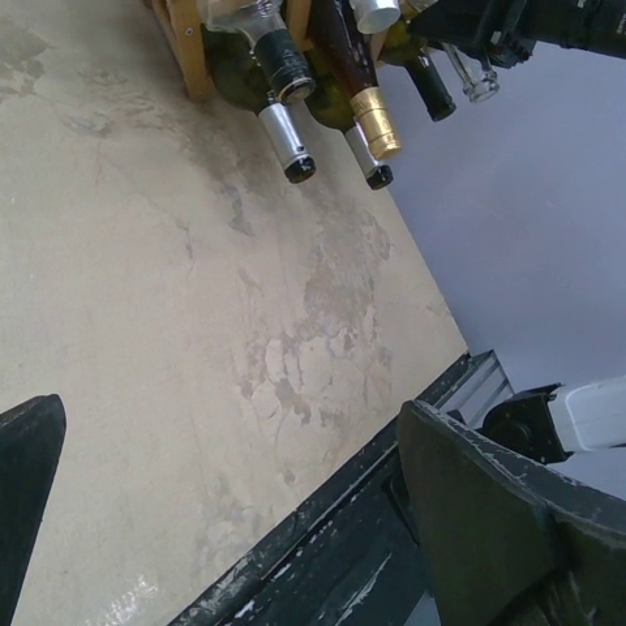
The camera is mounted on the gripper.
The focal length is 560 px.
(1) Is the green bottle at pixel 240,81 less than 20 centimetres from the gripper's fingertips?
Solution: no
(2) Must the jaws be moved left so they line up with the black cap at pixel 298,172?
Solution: no
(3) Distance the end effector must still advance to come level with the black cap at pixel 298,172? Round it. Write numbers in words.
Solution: thirty-five centimetres
